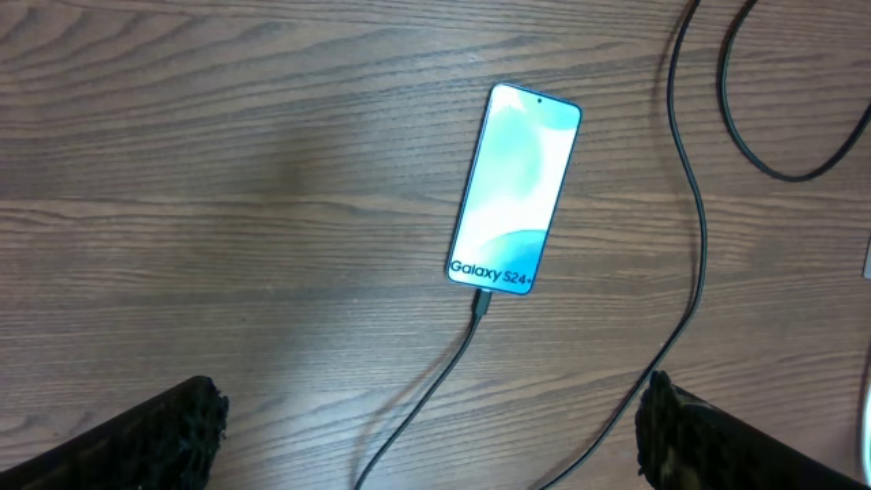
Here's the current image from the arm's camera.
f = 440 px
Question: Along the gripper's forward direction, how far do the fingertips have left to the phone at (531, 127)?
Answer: Something like 27.5cm.

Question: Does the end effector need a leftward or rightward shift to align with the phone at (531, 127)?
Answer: My answer: right.

